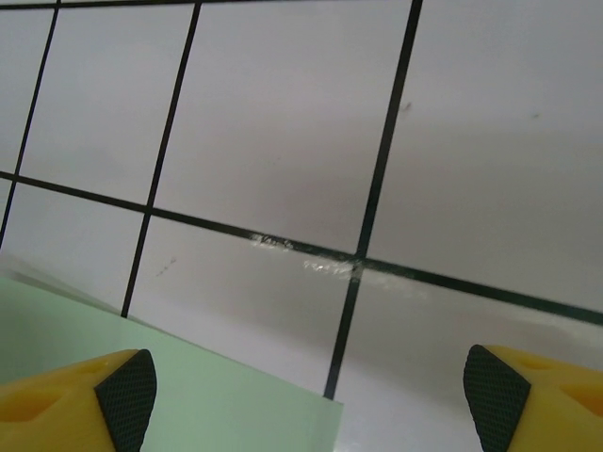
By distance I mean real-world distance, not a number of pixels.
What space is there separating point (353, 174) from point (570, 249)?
0.071 meters

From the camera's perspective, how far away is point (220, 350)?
0.488ft

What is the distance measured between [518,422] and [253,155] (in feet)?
0.400

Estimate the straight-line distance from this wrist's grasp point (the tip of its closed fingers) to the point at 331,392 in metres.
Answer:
0.045

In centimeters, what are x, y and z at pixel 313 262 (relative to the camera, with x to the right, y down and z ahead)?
(0.4, 1.2, 13.8)

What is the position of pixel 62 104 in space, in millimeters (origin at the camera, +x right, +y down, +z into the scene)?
(-129, -68, 199)

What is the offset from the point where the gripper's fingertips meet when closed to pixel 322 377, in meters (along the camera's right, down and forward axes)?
(0.006, 0.018, 0.040)

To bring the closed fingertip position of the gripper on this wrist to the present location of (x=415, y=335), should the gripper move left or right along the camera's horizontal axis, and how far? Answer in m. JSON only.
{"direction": "right", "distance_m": 0.036}

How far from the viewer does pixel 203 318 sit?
0.503 feet

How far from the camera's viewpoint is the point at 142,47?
0.597 ft

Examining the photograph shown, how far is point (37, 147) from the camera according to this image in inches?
8.00

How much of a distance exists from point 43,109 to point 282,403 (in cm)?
20.1

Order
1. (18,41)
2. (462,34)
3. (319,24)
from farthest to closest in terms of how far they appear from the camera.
1. (18,41)
2. (319,24)
3. (462,34)

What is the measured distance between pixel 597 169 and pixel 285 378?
12.2 cm

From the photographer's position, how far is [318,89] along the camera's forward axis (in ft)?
0.474

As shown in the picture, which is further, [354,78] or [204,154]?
[204,154]

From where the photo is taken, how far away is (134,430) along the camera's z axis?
8.4 centimetres

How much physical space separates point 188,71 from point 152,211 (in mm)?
66

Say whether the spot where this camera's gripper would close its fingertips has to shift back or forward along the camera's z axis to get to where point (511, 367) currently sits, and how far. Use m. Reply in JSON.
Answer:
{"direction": "back", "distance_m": 0.018}

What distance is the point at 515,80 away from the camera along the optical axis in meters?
0.119

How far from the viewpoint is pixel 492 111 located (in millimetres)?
121

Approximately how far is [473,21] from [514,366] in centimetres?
11.3

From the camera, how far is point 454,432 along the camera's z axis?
11.6 cm

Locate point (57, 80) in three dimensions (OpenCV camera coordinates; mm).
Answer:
(-134, -82, 203)

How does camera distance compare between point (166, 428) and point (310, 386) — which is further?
point (166, 428)

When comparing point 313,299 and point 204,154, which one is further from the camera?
point 204,154

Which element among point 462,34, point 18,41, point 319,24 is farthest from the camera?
point 18,41
